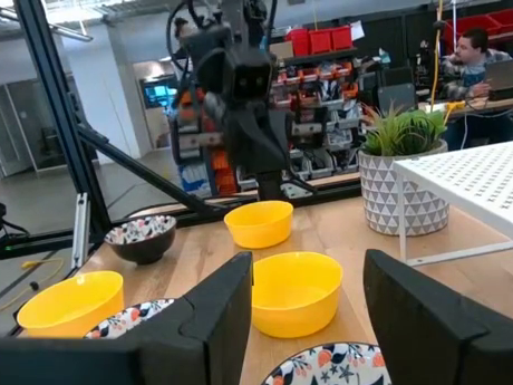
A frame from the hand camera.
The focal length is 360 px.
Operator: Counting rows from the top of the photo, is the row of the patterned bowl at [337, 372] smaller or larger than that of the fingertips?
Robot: larger
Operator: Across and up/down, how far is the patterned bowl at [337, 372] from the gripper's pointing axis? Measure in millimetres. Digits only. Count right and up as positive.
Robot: 38, -155
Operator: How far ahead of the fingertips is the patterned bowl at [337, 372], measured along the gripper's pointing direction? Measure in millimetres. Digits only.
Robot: 110
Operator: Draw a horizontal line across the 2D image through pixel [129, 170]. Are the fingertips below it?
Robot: yes
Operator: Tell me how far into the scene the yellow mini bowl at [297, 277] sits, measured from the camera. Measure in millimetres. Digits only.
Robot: 445
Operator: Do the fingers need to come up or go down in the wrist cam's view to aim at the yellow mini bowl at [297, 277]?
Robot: down
